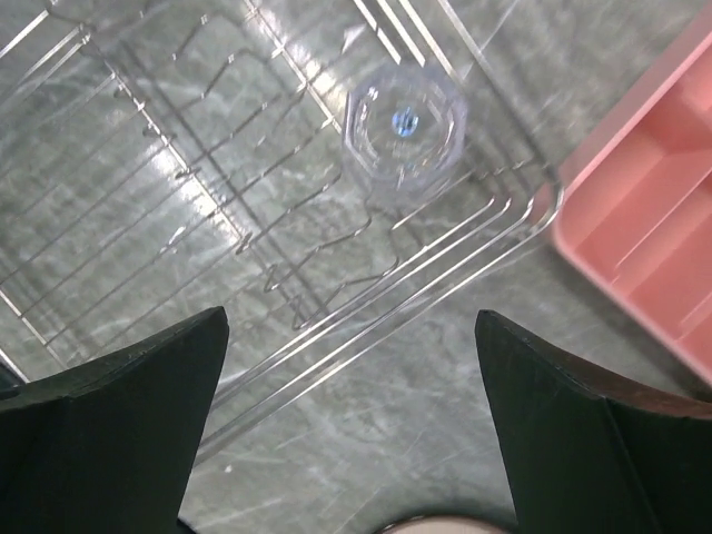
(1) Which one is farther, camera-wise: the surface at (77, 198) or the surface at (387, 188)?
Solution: surface at (77, 198)
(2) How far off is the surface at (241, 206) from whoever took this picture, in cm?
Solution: 35.7
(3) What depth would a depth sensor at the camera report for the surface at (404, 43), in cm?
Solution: 32.8
